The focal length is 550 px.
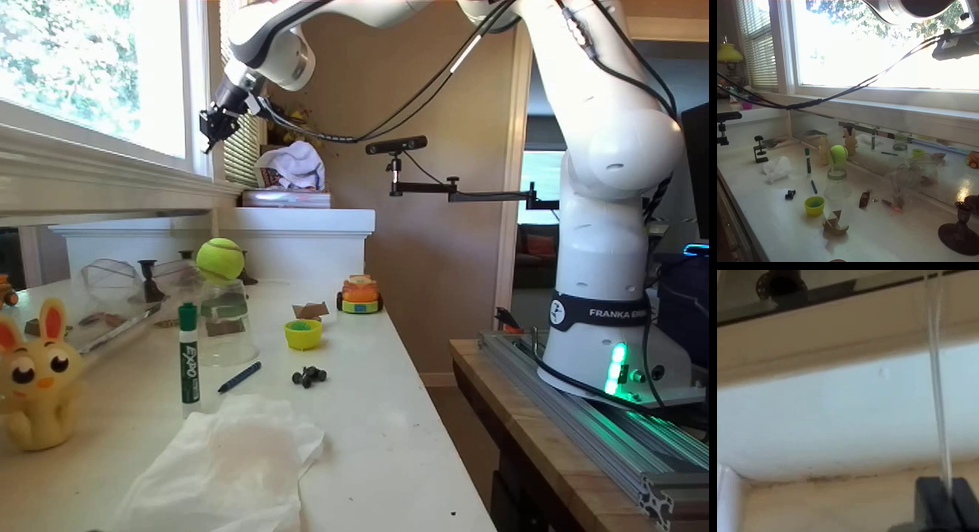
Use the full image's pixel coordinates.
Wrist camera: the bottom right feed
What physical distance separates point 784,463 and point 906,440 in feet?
0.202

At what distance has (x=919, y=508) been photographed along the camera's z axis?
0.155 m

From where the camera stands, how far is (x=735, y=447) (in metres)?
0.254

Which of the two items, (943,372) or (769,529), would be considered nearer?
(943,372)

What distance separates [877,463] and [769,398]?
0.215 ft

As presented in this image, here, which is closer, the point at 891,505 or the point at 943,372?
the point at 943,372

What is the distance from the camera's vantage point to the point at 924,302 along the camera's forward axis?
9.20 inches

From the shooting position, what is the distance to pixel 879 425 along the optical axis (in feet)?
0.763

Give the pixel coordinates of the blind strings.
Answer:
(938, 382)

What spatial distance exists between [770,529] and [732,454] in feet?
0.146

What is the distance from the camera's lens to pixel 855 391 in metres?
0.215

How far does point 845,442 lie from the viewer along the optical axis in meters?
0.245

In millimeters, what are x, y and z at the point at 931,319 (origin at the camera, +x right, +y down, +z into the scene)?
(31, -30, 204)

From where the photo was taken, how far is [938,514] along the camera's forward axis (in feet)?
0.462

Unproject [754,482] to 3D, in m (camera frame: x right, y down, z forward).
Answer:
(-0.049, 0.043, 0.281)

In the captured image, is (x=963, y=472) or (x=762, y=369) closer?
(x=762, y=369)

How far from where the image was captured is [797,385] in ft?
0.702

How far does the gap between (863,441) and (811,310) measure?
0.243 feet
